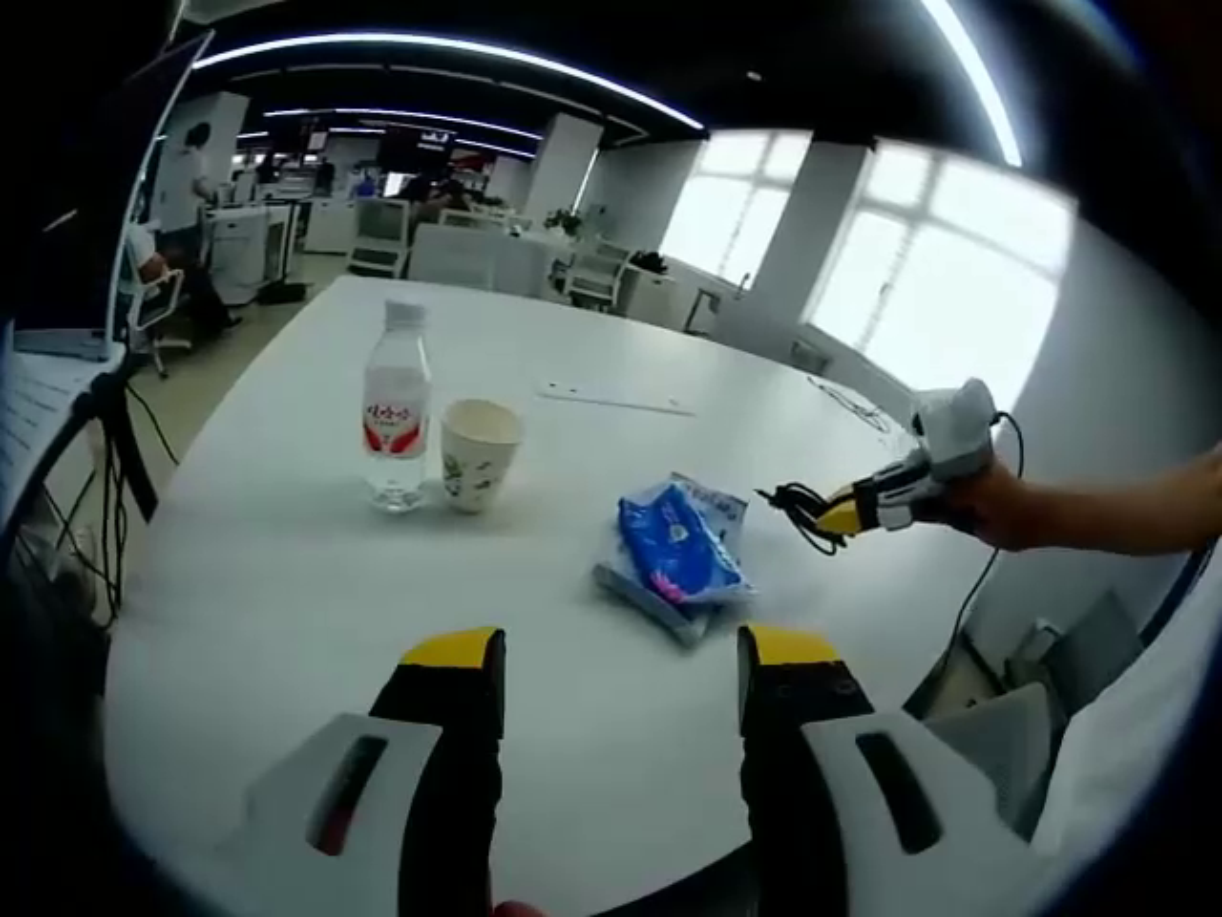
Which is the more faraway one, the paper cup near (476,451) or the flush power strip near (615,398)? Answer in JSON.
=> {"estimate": "flush power strip"}
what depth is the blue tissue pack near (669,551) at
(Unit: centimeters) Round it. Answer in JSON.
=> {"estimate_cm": 35}
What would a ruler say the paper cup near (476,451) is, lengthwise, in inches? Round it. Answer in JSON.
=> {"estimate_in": 4}
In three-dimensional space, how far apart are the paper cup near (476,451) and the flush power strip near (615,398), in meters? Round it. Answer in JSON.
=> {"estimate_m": 0.38}
